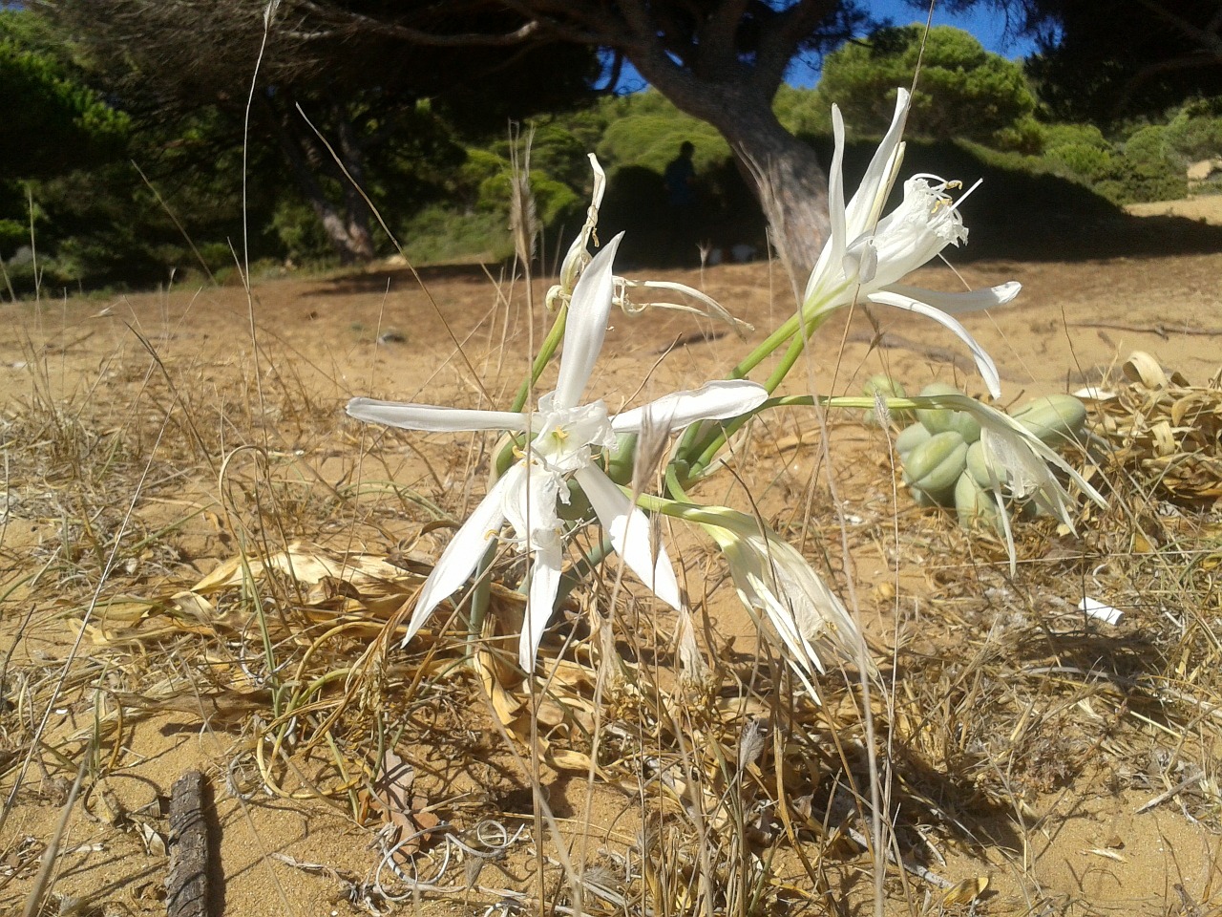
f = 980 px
The scene depth at the flower cluster at pixel x=738, y=536 is 26.9 centimeters.
The image puts point x=1149, y=710 at a depth of 37.1 centimeters.
From where the picture was taken, the white lily flower at pixel x=559, y=461 is about 26.5 centimeters away.
Point x=1094, y=725 and the white lily flower at pixel x=559, y=461 are 23.8 centimeters apart.
The distance from point x=357, y=782 to the flower cluster at pixel x=738, y=536 is 14.9 centimeters.
